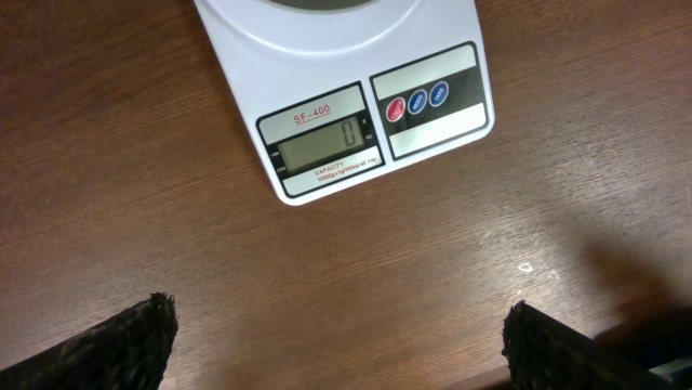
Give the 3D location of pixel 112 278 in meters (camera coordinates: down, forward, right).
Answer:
(0.059, 0.248, -0.167)

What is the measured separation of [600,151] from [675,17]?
100mm

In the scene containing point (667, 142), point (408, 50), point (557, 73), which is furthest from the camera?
point (667, 142)

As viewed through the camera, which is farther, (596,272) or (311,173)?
(596,272)

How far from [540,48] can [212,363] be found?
334 millimetres

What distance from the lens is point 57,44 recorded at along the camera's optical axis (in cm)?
21.2

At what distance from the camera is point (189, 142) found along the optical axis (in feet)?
0.76

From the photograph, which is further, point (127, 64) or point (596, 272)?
point (596, 272)

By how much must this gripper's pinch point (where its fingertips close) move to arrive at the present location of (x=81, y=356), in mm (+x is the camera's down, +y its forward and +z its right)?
(-4, -32, -47)

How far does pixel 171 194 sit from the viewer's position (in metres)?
0.24

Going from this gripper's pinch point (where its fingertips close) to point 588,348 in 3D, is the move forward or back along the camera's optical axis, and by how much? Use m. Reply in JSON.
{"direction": "back", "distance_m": 0.026}

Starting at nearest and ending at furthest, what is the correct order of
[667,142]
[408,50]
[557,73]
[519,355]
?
[519,355] → [408,50] → [557,73] → [667,142]

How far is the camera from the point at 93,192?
0.766 ft

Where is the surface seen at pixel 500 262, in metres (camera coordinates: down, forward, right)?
(0.053, 0.276, 0.121)

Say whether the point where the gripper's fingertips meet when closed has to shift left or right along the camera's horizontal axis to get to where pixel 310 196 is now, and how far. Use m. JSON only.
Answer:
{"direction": "left", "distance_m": 0.023}

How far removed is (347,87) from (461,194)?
4.56 inches

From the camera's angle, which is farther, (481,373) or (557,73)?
(481,373)

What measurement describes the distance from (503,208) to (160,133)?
0.815ft

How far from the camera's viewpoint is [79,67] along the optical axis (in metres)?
0.21

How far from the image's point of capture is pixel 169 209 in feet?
0.79

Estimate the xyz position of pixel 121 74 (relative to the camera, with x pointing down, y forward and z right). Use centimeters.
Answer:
(-7.6, 21.9, -14.1)

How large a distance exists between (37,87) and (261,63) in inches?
5.66

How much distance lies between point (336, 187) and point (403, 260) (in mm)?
81

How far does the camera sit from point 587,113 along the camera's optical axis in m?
0.25

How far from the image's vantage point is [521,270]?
0.28 meters

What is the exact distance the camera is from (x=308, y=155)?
22.3 cm

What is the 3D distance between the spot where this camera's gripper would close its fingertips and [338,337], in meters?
0.20
